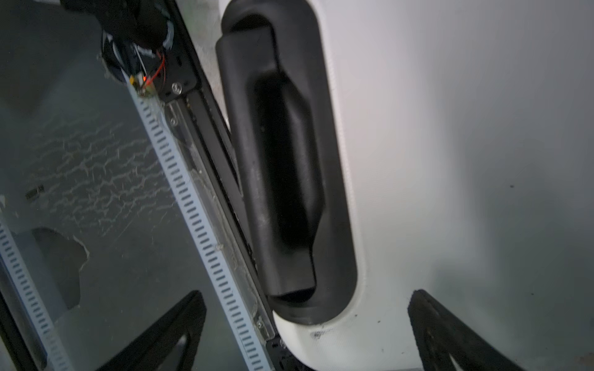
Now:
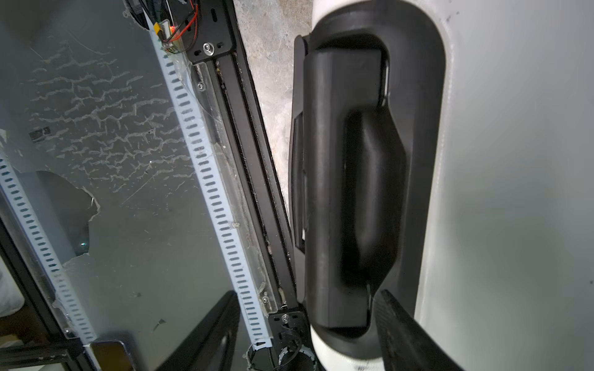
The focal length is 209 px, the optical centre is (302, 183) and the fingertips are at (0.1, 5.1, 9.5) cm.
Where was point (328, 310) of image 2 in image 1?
[275, 277]
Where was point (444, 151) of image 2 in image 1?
[337, 91]
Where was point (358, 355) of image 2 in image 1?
[312, 320]
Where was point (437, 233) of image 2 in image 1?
[352, 167]
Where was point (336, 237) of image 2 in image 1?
[267, 197]
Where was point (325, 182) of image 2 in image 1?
[248, 146]
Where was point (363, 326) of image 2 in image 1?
[312, 287]
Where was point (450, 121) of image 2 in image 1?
[334, 65]
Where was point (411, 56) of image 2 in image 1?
[289, 20]
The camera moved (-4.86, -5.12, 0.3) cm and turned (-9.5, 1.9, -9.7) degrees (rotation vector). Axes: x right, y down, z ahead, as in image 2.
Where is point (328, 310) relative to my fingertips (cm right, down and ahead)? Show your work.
In image 1: (275, 277)
Lens distortion: small
With the camera's turn undone = (275, 277) rotated by (9.5, -1.9, 9.7) degrees = (258, 232)
Disparity in y = 232 − 310 = -78 px
Pixels from centre = 232 − 183 = 49 px
Depth = (focal length × move down − pixels from centre × move ahead) ÷ disparity = (209 × (-5.12) − 49 × 0.3) ÷ (-78) = (-1070.08 − 14.7) ÷ (-78) = -1084.78 ÷ (-78) = 13.9 cm
Right of the camera ≈ 1.7 cm
Down from the camera ≈ 7.9 cm
From the fingertips = (right, down, depth) − fingertips = (1.7, 7.9, 13.9) − (0.1, 5.1, 9.5) = (1.6, 2.8, 4.4) cm
Is that point where the fingertips would close? no
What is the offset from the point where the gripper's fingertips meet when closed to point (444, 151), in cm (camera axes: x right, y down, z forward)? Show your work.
In image 1: (337, 91)
Lens distortion: small
With the camera's turn undone = (337, 91) rotated by (9.5, -1.9, 9.7) degrees = (352, 54)
Disparity in y = 54 − 151 = -97 px
Pixels from centre = 54 − 183 = -129 px
Depth = (focal length × move down − pixels from centre × move ahead) ÷ disparity = (209 × (-5.12) − (-129) × 0.3) ÷ (-97) = (-1070.08 − (-38.7)) ÷ (-97) = -1031.38 ÷ (-97) = 10.6 cm
Right of the camera = (x − centre x) × depth ÷ focal length = (444 − 302) × 10.6 ÷ 209 = 7.2 cm
Down from the camera = (y − centre y) × depth ÷ focal length = (151 − 183) × 10.6 ÷ 209 = -1.6 cm
From the fingertips = (right, down, depth) − fingertips = (7.2, -1.6, 10.6) − (0.1, 5.1, 9.5) = (7.1, -6.7, 1.1) cm
Is that point where the fingertips would close? no
